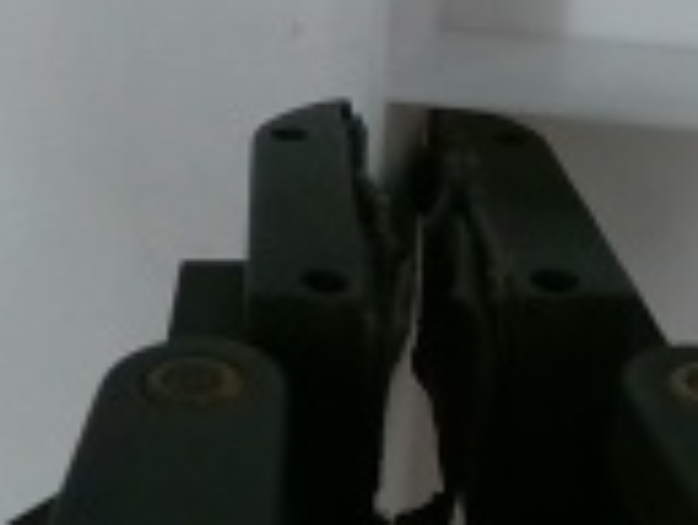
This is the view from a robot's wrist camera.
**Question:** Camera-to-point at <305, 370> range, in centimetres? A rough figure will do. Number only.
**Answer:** 8

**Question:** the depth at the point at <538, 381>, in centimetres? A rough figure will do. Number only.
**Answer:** 8

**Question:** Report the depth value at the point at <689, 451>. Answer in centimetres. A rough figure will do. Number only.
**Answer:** 7

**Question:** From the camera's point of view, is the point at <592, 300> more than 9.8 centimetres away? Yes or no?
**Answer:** no

